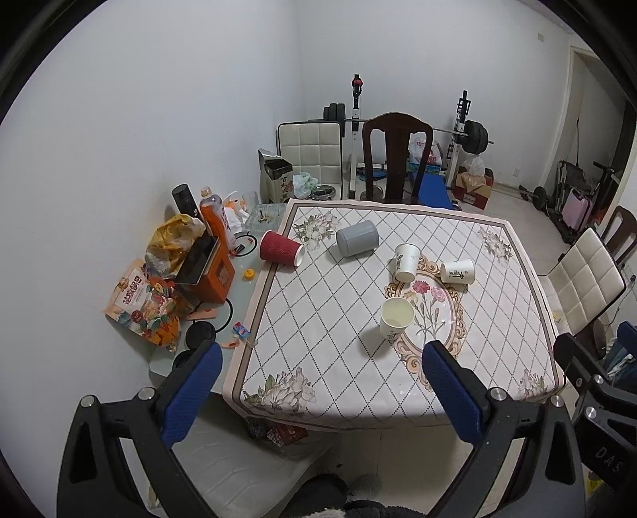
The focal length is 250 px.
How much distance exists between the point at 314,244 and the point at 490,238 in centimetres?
59.7

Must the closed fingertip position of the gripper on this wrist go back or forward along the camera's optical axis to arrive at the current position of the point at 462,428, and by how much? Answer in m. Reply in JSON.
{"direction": "back", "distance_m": 0.066}

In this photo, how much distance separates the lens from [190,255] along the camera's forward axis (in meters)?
0.529

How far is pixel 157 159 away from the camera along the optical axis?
46.2cm

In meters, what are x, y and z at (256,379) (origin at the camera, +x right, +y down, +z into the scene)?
(-0.125, 0.218, 0.448)

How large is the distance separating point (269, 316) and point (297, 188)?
0.916 metres

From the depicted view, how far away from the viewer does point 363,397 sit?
16.24 inches

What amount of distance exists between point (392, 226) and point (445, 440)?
96.4cm

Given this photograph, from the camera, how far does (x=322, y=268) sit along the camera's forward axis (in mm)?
646

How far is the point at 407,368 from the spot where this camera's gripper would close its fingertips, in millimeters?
393

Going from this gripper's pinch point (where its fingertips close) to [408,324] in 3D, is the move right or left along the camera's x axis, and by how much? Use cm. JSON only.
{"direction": "right", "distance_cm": 16.5}

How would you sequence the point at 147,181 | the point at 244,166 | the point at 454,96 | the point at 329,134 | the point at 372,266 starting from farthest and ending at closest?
the point at 454,96, the point at 329,134, the point at 244,166, the point at 372,266, the point at 147,181

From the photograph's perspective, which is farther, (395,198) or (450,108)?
(450,108)

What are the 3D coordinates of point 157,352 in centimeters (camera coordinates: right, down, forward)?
(-40.0, 20.0, 48.8)

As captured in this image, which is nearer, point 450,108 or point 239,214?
point 239,214

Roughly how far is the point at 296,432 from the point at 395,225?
688 millimetres

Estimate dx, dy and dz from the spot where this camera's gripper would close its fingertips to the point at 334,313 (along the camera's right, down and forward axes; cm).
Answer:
(3.6, 6.1, 41.7)

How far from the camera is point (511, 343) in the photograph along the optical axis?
0.432 m

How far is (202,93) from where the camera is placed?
1.844ft

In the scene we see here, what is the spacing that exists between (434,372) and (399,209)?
2.569 feet

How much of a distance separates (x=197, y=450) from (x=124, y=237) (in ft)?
1.689

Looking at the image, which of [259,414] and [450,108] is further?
[450,108]

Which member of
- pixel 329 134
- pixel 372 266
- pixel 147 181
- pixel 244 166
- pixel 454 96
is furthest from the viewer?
pixel 454 96

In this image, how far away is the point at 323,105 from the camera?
1.968 metres

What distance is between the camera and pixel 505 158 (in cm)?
210.8

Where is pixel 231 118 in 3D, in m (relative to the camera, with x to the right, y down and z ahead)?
(-0.341, -0.592, 0.779)

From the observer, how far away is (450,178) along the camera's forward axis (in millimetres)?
2021
